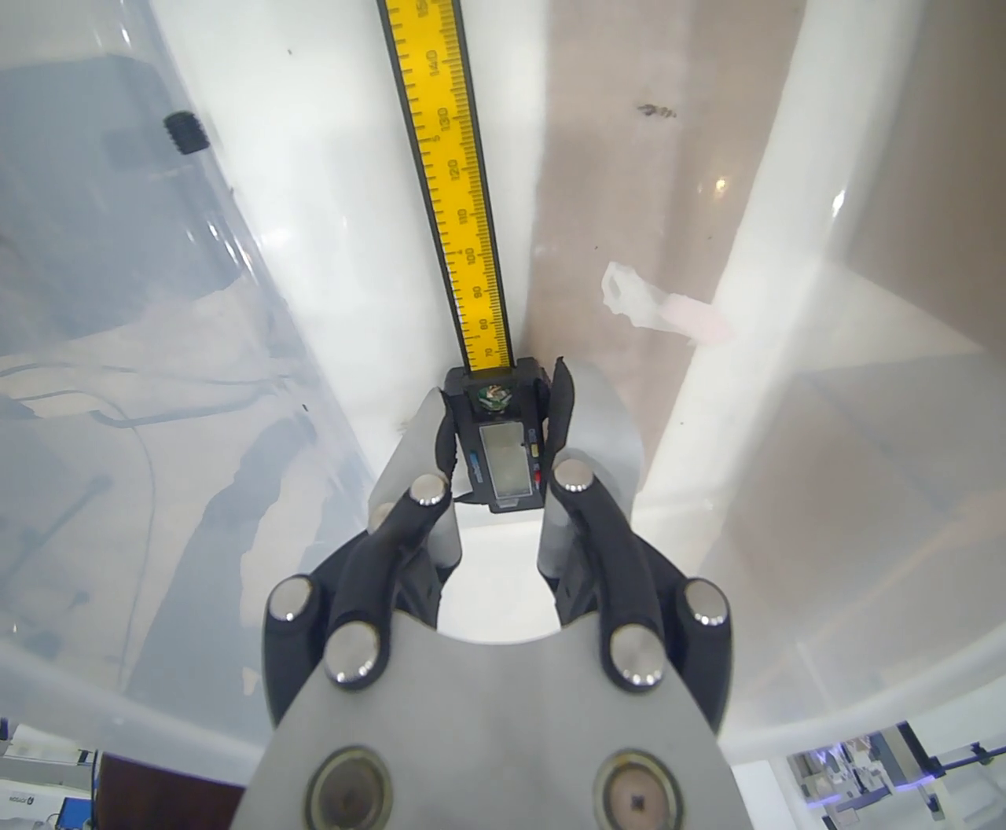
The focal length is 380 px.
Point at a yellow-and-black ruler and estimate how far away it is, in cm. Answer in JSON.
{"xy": [424, 33], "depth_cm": 6.7}
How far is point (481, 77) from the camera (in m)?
0.079
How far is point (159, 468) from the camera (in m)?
0.078
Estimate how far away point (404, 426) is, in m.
0.143
